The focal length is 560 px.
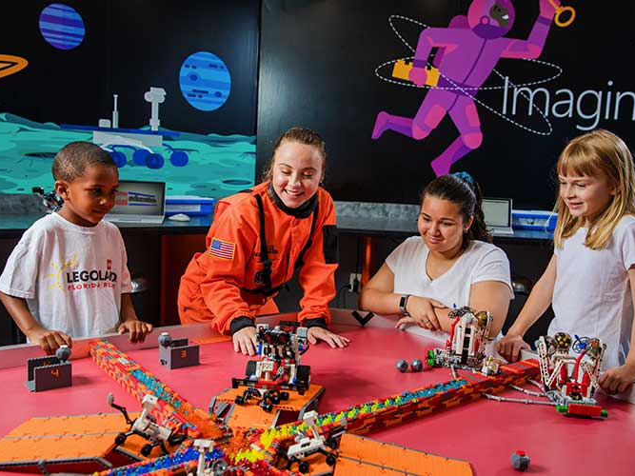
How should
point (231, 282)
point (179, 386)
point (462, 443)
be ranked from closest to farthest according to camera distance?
1. point (462, 443)
2. point (179, 386)
3. point (231, 282)

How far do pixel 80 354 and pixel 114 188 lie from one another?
1.83 feet

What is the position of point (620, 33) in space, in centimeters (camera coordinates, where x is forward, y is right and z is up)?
(360, 195, 131)

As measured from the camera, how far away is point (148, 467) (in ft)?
2.94

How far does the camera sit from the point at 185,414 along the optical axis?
3.61ft

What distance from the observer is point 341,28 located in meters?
3.86

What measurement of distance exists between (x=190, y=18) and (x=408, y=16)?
1490mm

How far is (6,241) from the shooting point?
3178 millimetres

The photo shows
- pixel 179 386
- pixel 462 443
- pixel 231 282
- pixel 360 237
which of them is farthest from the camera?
pixel 360 237

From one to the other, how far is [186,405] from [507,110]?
10.8 feet

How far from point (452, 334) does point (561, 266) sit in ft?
2.12

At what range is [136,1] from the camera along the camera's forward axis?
3680 mm

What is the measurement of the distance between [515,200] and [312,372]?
2.79 metres

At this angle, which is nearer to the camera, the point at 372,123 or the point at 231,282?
the point at 231,282

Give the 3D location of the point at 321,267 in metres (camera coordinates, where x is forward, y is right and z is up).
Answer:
(2.01, 0.01, -0.10)

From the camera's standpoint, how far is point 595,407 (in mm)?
1226

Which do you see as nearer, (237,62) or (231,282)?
(231,282)

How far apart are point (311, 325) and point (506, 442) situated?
0.82 metres

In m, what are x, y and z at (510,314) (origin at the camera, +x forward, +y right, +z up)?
(3.83, 1.32, -0.52)

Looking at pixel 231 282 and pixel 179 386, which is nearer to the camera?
pixel 179 386

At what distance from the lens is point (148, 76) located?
12.4 feet

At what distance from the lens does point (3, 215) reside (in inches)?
128

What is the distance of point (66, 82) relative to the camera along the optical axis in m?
3.50
